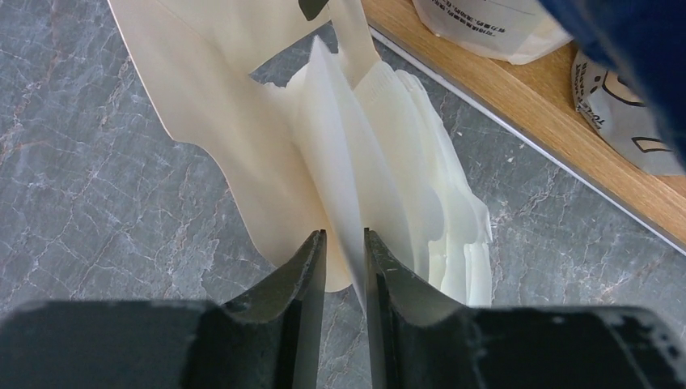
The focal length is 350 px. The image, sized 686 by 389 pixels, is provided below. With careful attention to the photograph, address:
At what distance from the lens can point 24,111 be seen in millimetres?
223

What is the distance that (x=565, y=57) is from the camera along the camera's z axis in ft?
0.609

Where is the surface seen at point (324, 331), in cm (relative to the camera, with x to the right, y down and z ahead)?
(-1.4, 8.1, 20.8)

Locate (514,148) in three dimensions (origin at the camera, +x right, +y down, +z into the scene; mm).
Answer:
(97, -27, 204)

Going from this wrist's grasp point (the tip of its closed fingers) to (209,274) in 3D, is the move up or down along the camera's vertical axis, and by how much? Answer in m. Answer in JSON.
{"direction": "down", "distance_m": 0.030}

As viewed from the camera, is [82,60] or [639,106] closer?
[639,106]

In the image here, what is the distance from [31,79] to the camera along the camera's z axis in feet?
0.732

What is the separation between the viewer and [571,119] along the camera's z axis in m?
0.190

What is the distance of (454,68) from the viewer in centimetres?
19.9

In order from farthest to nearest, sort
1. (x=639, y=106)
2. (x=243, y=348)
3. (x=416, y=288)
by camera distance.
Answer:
(x=639, y=106), (x=416, y=288), (x=243, y=348)

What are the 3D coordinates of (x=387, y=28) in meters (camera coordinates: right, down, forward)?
(0.023, -0.097, 0.203)

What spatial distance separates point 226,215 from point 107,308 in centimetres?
18.8

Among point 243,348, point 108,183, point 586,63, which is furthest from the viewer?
point 108,183

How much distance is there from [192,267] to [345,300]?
0.315 feet

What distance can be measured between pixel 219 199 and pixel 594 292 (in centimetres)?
22.7

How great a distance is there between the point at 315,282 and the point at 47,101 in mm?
237

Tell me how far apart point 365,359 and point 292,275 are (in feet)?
0.448

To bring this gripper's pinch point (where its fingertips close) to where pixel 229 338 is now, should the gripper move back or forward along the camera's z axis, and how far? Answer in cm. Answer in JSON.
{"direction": "back", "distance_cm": 11.1}

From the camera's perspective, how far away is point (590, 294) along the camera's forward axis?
0.654 ft

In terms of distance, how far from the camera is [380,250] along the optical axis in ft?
0.389

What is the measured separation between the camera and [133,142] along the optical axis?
8.59 inches

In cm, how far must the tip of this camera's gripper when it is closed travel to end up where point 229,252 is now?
9.7

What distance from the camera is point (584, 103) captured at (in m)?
0.177

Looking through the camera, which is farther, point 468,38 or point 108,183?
point 108,183

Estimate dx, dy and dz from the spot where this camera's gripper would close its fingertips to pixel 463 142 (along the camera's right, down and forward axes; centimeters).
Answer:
(7.0, -5.0, 5.7)

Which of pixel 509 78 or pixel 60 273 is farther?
pixel 60 273

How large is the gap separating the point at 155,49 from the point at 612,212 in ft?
0.774
